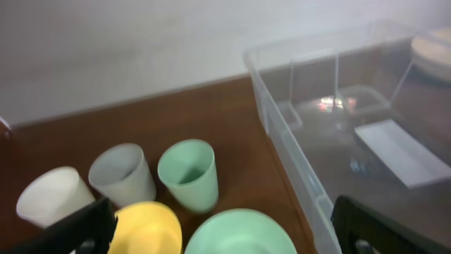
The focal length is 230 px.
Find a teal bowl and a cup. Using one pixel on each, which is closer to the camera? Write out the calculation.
Teal bowl: at (240, 231), depth ≈ 28.6 cm
Cup: at (187, 166), depth ≈ 35.0 cm
Comparison: 28.6 < 35.0
Answer: teal bowl
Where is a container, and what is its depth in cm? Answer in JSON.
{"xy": [347, 96], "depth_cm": 47.7}
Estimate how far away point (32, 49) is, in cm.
52.0
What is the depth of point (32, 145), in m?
0.539
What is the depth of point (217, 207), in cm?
33.7
